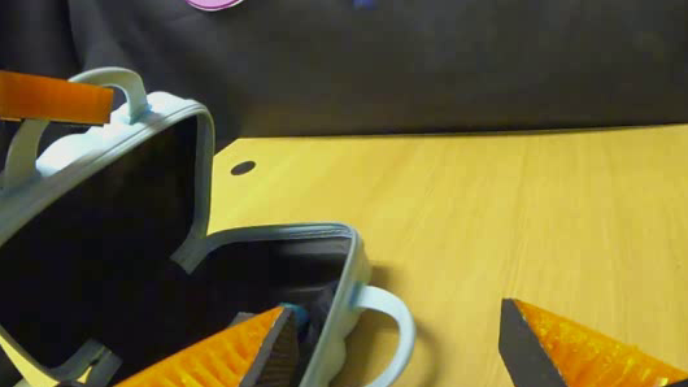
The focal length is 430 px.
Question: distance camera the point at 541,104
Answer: 632mm

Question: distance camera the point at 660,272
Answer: 347mm

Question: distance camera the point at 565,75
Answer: 584mm

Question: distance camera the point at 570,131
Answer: 626mm

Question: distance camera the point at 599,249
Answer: 407mm

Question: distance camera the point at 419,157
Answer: 689mm

